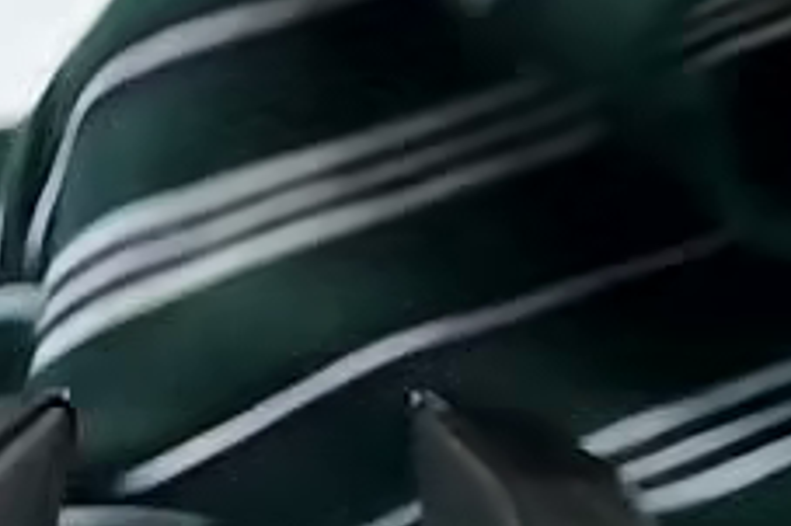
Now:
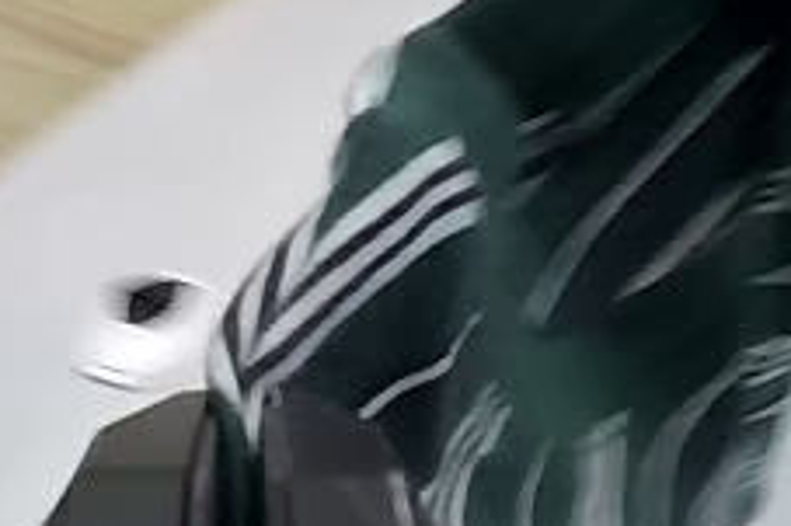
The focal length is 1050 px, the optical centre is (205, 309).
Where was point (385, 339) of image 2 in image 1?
on the gripper
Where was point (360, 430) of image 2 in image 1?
on the gripper
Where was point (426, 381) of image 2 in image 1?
on the gripper
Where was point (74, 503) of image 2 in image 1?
on the gripper
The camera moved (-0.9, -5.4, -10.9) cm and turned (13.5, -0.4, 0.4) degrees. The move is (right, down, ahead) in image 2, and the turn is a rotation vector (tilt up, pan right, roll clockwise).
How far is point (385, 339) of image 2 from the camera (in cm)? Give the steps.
In image 1: it moves with the camera, so can't triangulate
Depth ~ 10.8 cm
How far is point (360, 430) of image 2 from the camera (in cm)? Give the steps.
In image 1: it moves with the camera, so can't triangulate
Depth ~ 8.2 cm
